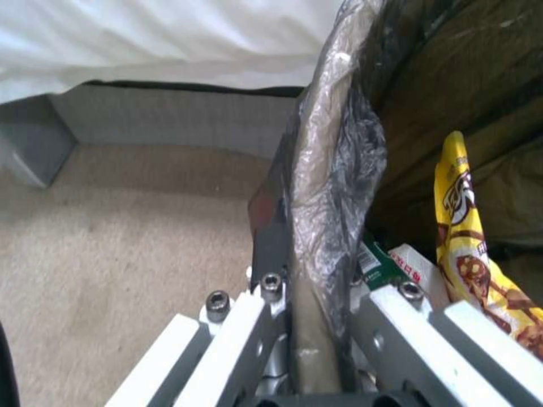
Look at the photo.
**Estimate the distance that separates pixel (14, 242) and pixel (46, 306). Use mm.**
The distance is about 145 millimetres.

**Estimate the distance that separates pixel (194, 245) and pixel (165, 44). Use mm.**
The distance is about 291 millimetres.

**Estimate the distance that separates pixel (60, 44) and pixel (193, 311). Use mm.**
The distance is about 361 millimetres.

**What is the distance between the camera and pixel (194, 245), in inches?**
Approximately 21.7 inches.

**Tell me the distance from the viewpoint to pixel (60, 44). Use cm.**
36.7 centimetres or so.

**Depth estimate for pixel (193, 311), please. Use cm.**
I'd say 49.4 centimetres.

